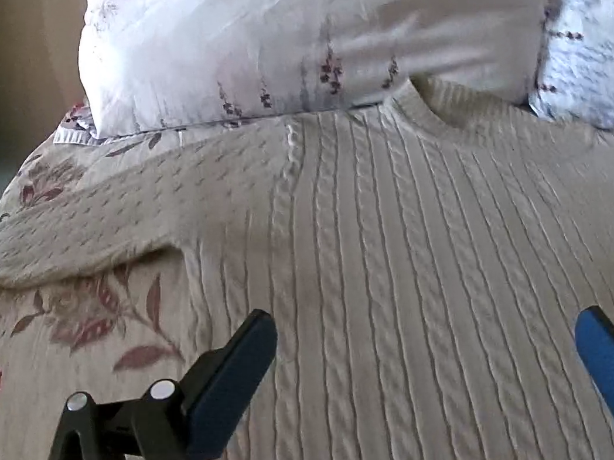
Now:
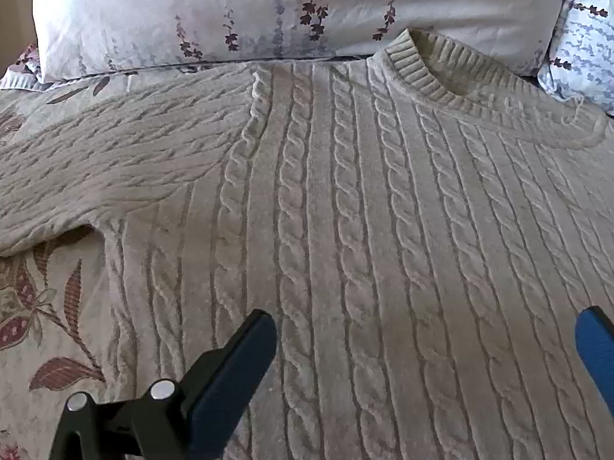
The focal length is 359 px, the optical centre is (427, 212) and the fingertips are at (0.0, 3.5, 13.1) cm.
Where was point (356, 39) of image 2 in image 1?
[368, 90]
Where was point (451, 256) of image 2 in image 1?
[450, 254]
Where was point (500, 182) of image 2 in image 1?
[491, 194]
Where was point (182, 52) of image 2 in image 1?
[225, 111]
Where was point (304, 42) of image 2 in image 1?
[326, 97]
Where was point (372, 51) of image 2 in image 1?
[382, 98]
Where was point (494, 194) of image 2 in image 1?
[486, 204]
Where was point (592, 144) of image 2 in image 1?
[579, 155]
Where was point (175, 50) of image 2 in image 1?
[219, 109]
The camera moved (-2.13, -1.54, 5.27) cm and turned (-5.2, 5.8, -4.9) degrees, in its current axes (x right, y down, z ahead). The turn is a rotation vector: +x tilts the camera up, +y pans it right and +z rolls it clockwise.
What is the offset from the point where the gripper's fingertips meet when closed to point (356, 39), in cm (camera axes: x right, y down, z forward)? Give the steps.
In image 1: (368, 90)
Lens distortion: too large to triangulate
Depth by eye ≈ 24.8 cm
Right of the camera ≈ -5.4 cm
Down from the camera ≈ -13.2 cm
From the fingertips = (right, down, depth) - fingertips = (-5.4, -13.2, 24.8) - (0.0, 3.5, 13.1) = (-5.4, -16.7, 11.7) cm
Would closing now pinch that exact spot? no
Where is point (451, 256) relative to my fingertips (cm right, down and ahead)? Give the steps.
In image 1: (450, 254)
Lens distortion: small
With the camera's turn undone = (450, 254) rotated by (5.2, -5.8, 4.9) degrees = (411, 221)
Shift in x = 411 - 451 = -40 px
Pixels from centre = 411 - 427 = -16 px
Depth = (focal length * move right - pixels from centre * move ahead) / shift = (359 * (-2.13) - (-16) * 5.27) / (-40) = (-764.67 - (-84.32)) / (-40) = -680.35 / (-40) = 17.0 cm
Right of the camera = (x - centre x) * depth / focal length = (451 - 427) * 17.0 / 359 = 1.1 cm
Down from the camera = (y - centre y) * depth / focal length = (256 - 212) * 17.0 / 359 = 2.1 cm
From the fingertips = (right, down, depth) - fingertips = (1.1, 2.1, 17.0) - (0.0, 3.5, 13.1) = (1.1, -1.4, 3.9) cm
Would closing now pinch that exact spot? no
